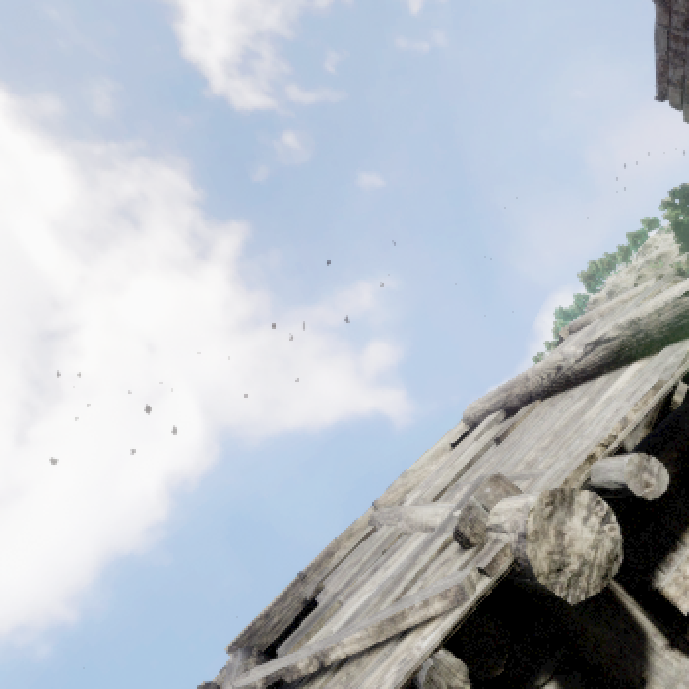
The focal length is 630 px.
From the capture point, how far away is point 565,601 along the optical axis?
3.23 metres

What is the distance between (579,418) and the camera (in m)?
5.05

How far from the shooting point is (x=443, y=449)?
978cm

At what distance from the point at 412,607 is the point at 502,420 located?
193 inches

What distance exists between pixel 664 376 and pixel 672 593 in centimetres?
135

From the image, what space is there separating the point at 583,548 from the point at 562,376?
11.1 ft

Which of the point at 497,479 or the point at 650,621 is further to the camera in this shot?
the point at 497,479

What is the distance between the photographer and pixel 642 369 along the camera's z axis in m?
4.57

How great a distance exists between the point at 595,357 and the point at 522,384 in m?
1.90

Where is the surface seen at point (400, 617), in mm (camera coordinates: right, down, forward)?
(385, 1624, 3934)

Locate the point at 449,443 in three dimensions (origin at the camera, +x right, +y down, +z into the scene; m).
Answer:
(1.72, 1.50, 9.74)

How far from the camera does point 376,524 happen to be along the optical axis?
882 cm

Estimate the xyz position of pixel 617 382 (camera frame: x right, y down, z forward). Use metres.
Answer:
(2.32, 0.32, 5.02)

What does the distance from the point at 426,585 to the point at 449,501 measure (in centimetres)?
216

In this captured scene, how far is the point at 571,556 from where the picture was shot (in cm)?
330

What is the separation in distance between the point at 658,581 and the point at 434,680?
5.62ft

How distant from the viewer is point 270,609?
916 centimetres

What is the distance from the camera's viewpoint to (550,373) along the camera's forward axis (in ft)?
22.1

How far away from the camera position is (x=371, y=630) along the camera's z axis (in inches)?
164
